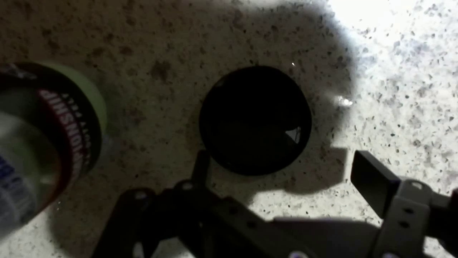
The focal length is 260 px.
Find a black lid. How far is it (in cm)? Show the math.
Position in the image: (255, 119)
Opposite edges: (205, 146), (304, 96)
Apparent size = √((304 − 205)² + (146 − 96)²) = 111 px
Actual size ≈ 7.6 cm
Depth = focal length × actual size ÷ apparent size = 260 × 7.6 ÷ 111 = 17.8 cm
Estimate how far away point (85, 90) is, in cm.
14.1
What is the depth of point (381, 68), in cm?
17.0
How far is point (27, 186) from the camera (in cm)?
10.8
